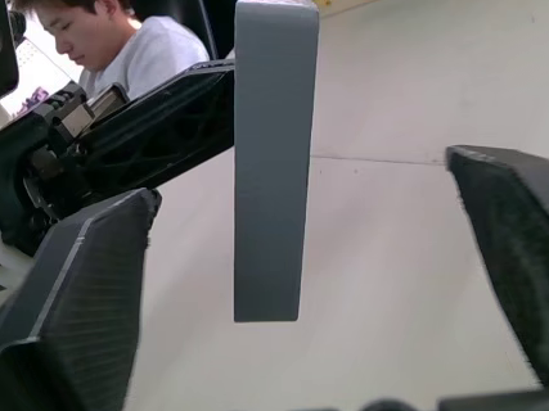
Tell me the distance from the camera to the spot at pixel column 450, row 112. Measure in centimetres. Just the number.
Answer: 34
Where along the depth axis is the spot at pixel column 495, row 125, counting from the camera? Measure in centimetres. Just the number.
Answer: 31
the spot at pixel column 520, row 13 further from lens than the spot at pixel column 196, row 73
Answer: Yep
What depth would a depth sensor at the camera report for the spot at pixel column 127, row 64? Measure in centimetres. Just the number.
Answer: 92
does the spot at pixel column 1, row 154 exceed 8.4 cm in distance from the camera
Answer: Yep
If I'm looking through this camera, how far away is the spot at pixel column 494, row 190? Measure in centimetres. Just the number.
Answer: 8
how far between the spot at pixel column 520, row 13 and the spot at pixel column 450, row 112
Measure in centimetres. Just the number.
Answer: 11
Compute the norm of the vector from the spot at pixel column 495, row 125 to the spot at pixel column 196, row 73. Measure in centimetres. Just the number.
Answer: 22
